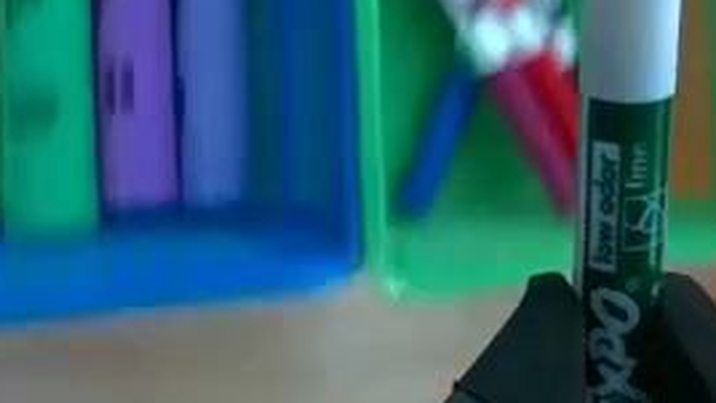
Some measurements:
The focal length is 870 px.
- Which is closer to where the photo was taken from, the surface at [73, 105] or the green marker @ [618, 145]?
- The green marker @ [618, 145] is the nearer one.
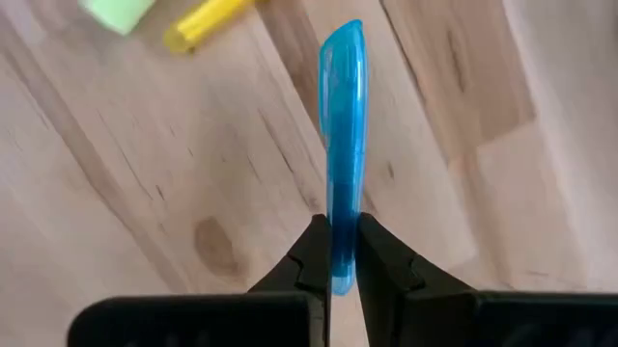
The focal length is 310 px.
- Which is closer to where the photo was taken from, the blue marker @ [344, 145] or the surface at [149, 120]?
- The blue marker @ [344, 145] is the nearer one.
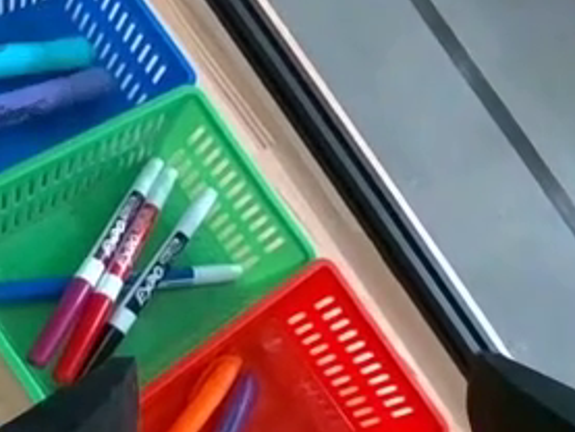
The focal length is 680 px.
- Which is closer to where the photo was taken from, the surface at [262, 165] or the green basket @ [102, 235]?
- The green basket @ [102, 235] is the nearer one.
